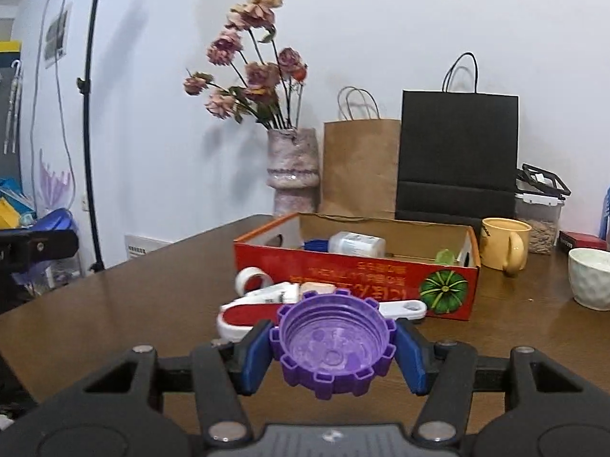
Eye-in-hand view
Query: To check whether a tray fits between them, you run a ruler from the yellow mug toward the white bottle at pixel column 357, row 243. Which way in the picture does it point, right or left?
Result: left
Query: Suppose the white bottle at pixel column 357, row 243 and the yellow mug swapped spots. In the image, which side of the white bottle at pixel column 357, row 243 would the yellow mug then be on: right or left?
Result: left
